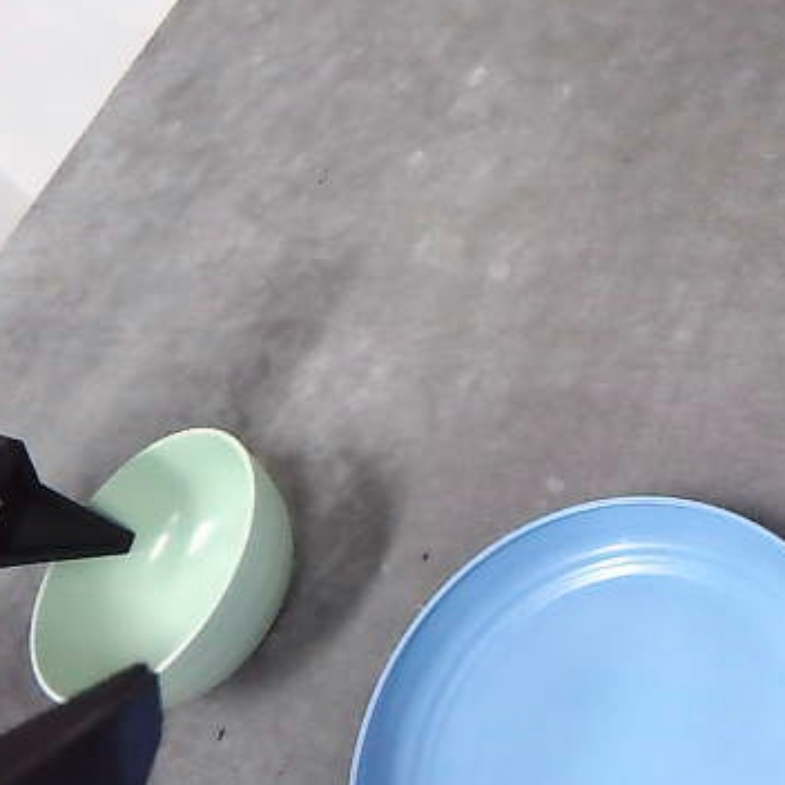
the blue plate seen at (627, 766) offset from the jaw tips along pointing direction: 18.8 cm
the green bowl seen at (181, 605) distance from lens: 49.9 cm
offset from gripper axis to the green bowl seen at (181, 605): 17.2 cm left and 18.0 cm down
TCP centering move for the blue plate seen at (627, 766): 3.5 cm right and 16.1 cm down
